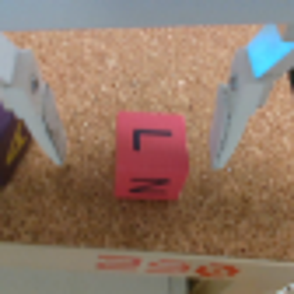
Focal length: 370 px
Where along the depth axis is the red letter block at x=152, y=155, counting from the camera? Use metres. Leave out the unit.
0.177

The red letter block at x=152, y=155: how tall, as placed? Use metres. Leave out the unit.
0.037

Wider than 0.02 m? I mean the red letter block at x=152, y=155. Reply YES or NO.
YES.

